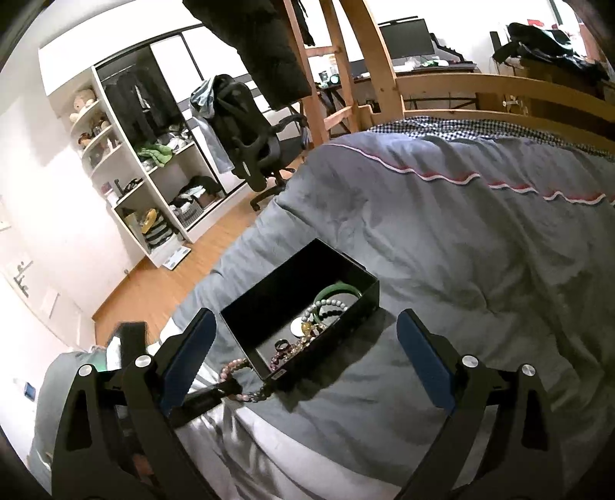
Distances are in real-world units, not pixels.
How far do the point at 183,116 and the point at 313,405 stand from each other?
2.28 m

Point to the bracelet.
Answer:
(234, 365)

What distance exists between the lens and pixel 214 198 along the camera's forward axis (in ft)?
7.30

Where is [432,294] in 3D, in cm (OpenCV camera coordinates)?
(16.7, 6.0, 28.3)

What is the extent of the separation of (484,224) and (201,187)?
2.35m

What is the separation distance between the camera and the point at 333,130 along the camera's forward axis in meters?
2.21

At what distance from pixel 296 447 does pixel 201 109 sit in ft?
5.00

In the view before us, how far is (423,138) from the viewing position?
0.56m

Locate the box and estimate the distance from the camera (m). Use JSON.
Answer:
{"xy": [268, 319], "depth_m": 0.335}

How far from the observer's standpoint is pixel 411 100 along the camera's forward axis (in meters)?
1.58

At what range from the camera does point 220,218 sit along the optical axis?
6.984 feet

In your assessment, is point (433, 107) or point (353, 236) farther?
point (433, 107)

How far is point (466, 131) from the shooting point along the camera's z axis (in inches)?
23.54

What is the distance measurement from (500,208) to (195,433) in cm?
54.2

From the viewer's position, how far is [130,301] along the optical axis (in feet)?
5.58

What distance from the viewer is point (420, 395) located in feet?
0.65

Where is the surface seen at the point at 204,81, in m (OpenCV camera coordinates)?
(-0.616, -0.999, 1.062)

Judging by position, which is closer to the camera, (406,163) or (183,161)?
(406,163)

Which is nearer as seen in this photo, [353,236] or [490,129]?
[353,236]

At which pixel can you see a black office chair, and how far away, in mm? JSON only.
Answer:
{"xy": [245, 137], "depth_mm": 1416}
